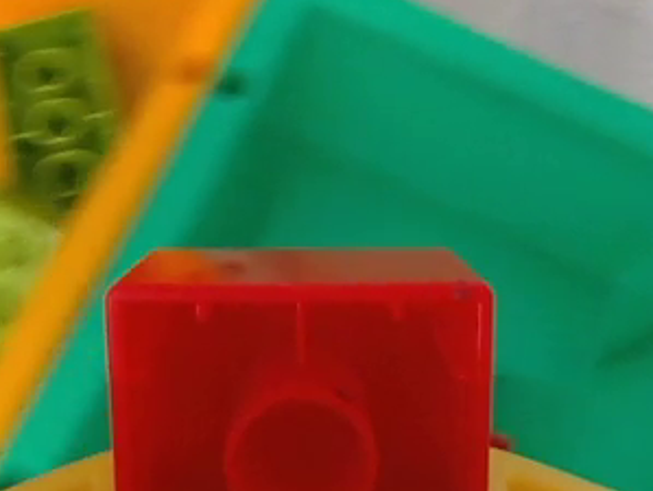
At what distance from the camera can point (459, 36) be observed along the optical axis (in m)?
0.180

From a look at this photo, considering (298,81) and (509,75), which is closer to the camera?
(509,75)

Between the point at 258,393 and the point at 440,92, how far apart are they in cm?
13.9

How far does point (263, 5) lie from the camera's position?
0.180m

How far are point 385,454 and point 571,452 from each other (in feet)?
0.558

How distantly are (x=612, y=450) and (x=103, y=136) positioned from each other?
14.8 centimetres

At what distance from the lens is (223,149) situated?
17.2cm

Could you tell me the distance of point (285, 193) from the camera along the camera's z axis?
0.247m

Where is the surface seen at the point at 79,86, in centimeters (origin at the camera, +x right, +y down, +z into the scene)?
(-6.9, -4.5, 23.4)

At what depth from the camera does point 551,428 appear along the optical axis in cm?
23.3

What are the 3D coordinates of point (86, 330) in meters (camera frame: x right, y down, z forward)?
(-0.046, 0.016, 0.163)

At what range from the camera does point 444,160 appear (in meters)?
0.222

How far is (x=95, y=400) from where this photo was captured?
0.525 ft

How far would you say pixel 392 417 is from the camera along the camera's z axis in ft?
0.211

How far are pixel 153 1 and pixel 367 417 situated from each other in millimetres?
172

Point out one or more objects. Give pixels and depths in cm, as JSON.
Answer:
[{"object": "red brick", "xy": [298, 457], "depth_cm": 6.4}]

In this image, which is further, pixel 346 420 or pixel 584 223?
pixel 584 223

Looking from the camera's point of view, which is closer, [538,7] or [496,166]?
[496,166]
